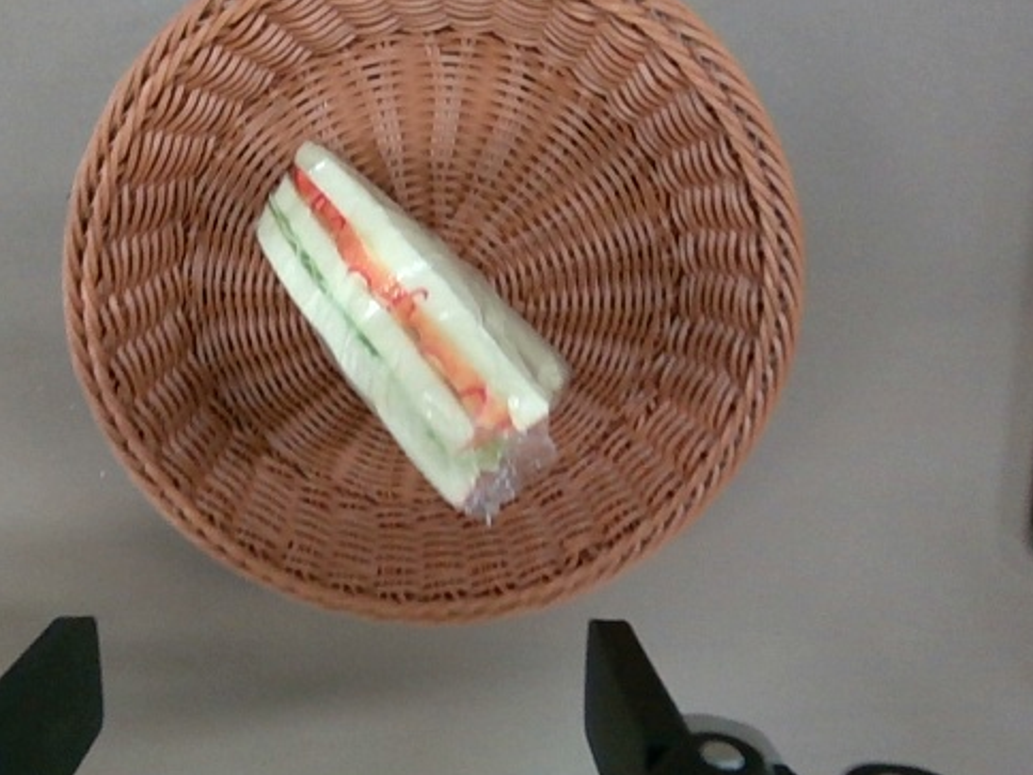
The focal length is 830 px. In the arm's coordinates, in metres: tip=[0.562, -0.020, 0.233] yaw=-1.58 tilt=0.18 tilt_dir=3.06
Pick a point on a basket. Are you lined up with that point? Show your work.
Basket: pixel (513, 77)
Spot straight below the gripper: (377, 391)
Offset right in the image ≈ 0.054 m
Offset up in the image ≈ 0.101 m
Image right, in the arm's axes = (cos(yaw), sin(yaw)) = (cos(-1.58), sin(-1.58)) = (-0.009, -1.000)
Image up, in the arm's axes = (-sin(yaw), cos(yaw)) = (1.000, -0.009)
Move = offset right × image right + offset up × image up = 0.054 × (-0.009, -1.000) + 0.101 × (1.000, -0.009) = (0.101, -0.055) m
Goal = tip + move = (0.562, -0.020) + (0.101, -0.055) = (0.663, -0.075) m
Length of the move = √(0.101² + (-0.055)²) = 0.115 m
Lined up (within 0.02 m)? 0.115 ≥ 0.02, so no
